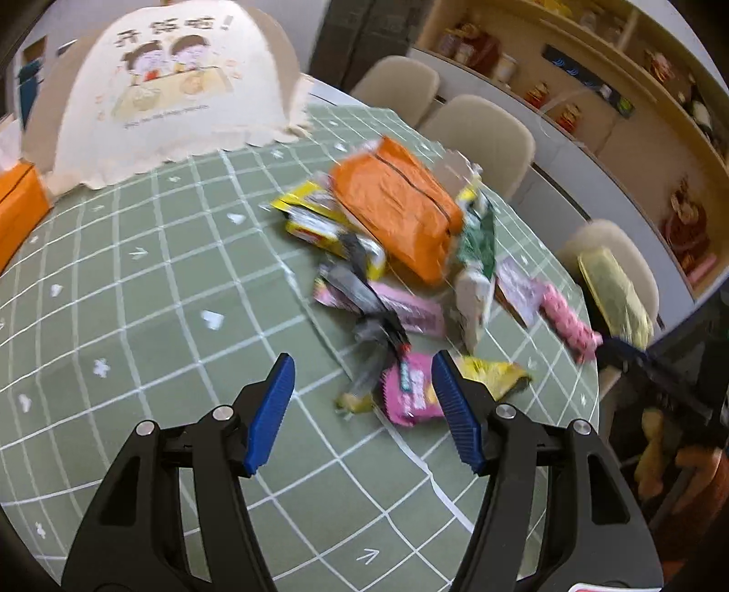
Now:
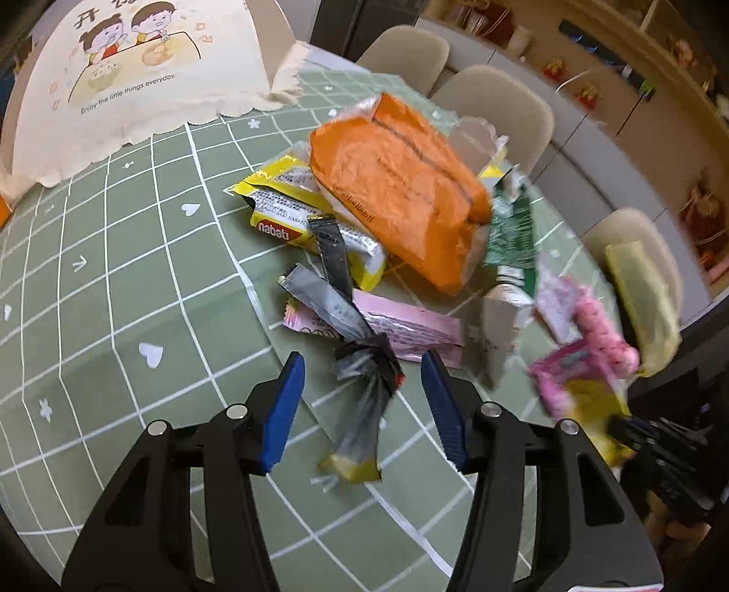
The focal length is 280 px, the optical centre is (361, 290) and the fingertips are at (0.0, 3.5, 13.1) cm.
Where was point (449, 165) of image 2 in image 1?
[432, 191]
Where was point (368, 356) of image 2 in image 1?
[379, 326]
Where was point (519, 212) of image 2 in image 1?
[485, 225]
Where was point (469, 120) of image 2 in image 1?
[451, 153]
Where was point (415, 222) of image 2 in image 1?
[407, 232]
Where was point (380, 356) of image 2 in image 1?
[389, 327]
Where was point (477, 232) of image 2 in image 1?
[452, 241]
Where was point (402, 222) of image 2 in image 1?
[397, 232]
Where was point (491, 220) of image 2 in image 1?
[464, 232]
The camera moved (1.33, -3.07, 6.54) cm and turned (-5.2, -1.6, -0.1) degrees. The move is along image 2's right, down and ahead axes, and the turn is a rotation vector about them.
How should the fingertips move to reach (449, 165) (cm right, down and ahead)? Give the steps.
In image 1: (432, 191)
Lens distortion: too large to triangulate
Estimated depth ≈ 19.2 cm
Right of the camera ≈ 6.7 cm
Down from the camera ≈ -9.7 cm
Offset = (right, down, depth) - fingertips = (6.7, -9.7, 19.2) - (0.0, 3.5, 13.1) = (6.7, -13.2, 6.1) cm
Would the fingertips close on that exact spot? no
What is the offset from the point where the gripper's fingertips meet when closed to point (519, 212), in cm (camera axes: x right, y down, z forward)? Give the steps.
In image 1: (485, 225)
Lens distortion: too large to triangulate
Estimated depth ≈ 18.6 cm
Right of the camera ≈ 12.2 cm
Down from the camera ≈ -6.0 cm
Offset = (right, down, depth) - fingertips = (12.2, -6.0, 18.6) - (0.0, 3.5, 13.1) = (12.2, -9.5, 5.5) cm
Would the fingertips close on that exact spot? no
